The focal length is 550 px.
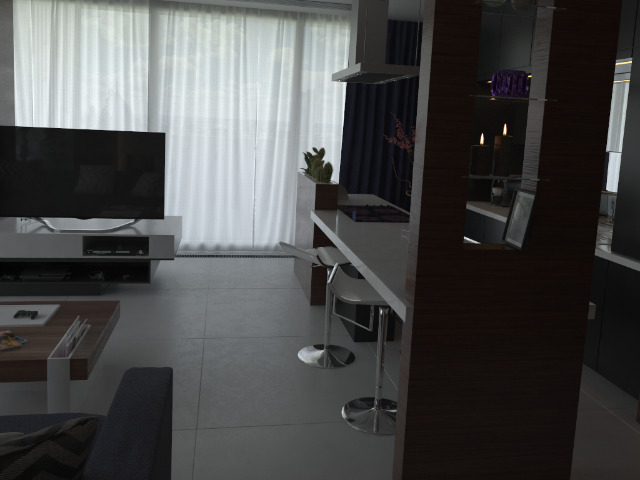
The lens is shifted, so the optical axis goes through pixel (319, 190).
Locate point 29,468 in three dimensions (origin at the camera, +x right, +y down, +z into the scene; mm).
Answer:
(-645, 617, 1226)

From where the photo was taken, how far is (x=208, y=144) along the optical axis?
5793 millimetres

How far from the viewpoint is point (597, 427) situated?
2716mm

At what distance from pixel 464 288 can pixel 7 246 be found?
11.5 feet

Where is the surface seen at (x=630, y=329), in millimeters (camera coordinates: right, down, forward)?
(1707, 763, 3032)

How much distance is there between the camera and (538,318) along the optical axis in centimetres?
214

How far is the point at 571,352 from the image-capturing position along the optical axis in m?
2.19

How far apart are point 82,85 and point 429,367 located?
4749mm

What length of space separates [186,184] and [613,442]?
4.38 m

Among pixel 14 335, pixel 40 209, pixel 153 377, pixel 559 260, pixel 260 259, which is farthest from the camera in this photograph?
pixel 260 259

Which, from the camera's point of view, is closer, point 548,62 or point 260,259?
point 548,62

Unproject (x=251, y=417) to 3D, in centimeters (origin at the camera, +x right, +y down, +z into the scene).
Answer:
(-33, 109, 266)

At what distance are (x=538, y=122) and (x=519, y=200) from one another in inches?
12.4

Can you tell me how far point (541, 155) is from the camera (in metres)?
2.06

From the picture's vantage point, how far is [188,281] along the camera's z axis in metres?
4.82

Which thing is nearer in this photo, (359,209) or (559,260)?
(559,260)

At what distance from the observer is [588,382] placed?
3216mm

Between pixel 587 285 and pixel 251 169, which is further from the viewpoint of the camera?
pixel 251 169

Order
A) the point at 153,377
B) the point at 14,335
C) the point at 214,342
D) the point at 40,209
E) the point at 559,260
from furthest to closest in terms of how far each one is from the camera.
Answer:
the point at 40,209 > the point at 214,342 > the point at 14,335 > the point at 559,260 > the point at 153,377

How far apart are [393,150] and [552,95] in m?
3.98

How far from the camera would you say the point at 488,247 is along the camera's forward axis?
210 cm

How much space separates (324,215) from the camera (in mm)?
4019

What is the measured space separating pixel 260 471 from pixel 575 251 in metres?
1.53
